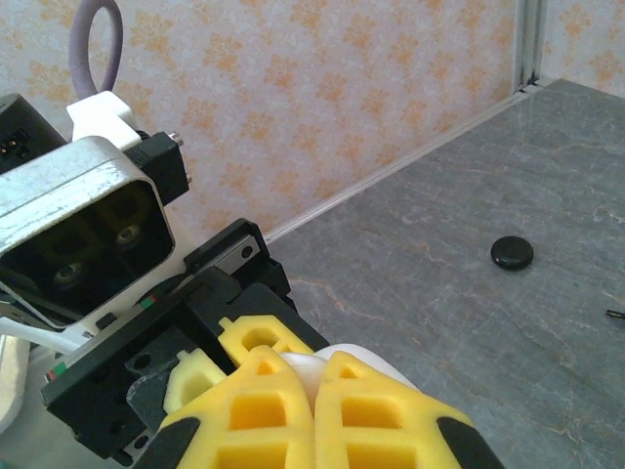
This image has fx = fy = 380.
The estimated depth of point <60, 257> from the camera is 90 mm.
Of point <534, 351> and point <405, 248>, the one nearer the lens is point <534, 351>.
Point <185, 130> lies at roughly 585 mm from the camera.
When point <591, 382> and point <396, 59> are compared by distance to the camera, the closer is point <591, 382>.
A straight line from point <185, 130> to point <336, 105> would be 258 mm long.
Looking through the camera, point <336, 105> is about 664 mm away.
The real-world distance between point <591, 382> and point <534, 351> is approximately 55 mm.
